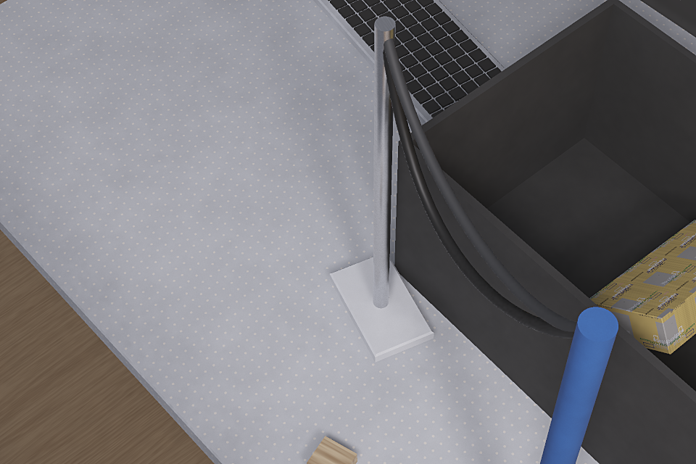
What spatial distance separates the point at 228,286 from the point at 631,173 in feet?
1.577

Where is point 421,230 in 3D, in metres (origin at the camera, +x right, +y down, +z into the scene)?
(0.074, -0.002, 1.256)

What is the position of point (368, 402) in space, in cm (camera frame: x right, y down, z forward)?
(2.1, 17.5, 127.2)

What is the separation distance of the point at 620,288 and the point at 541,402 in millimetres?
145

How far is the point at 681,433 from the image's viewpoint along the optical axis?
1.067 m

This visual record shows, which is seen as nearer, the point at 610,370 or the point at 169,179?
the point at 610,370

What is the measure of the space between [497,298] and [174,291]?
0.494m

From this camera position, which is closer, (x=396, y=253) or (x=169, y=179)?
(x=396, y=253)

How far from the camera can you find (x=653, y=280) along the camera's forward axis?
3.950 ft

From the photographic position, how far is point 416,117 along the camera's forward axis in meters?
1.004

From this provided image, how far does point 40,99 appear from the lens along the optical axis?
1518 mm

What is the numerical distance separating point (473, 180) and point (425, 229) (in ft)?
0.389

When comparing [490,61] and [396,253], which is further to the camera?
[490,61]

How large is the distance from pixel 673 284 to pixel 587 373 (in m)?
0.383

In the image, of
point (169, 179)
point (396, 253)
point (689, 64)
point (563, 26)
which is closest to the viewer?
point (689, 64)

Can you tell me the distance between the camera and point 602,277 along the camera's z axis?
1.353 m

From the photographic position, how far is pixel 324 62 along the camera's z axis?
1.547m

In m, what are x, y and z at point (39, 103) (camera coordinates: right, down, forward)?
(-0.376, -0.157, 1.515)

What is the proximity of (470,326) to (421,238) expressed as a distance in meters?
0.109

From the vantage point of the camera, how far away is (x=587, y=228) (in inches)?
54.80

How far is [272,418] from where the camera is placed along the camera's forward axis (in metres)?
1.263

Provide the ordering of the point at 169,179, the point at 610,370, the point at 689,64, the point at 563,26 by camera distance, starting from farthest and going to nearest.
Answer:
the point at 563,26
the point at 169,179
the point at 689,64
the point at 610,370

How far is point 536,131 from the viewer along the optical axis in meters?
1.365
